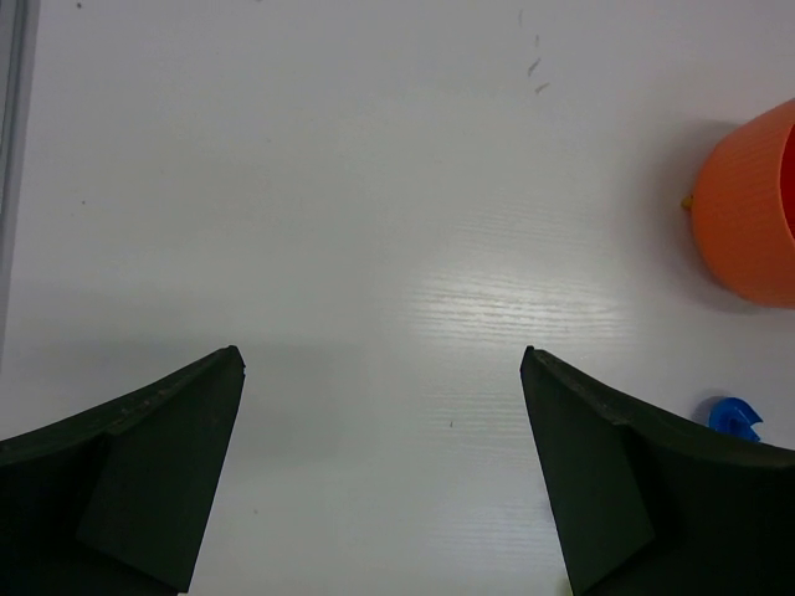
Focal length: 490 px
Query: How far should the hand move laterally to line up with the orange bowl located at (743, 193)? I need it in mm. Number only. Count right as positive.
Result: +227
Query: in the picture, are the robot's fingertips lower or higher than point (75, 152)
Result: lower
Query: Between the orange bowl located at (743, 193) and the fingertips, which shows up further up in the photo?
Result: the orange bowl located at (743, 193)
